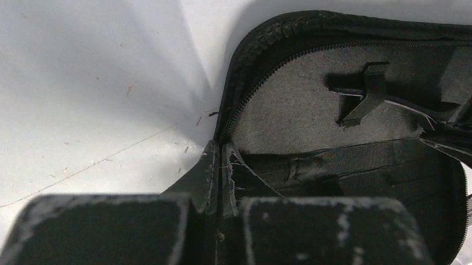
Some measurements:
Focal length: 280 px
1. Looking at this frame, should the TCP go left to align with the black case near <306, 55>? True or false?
false
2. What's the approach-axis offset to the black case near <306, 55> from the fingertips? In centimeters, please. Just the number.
2.4
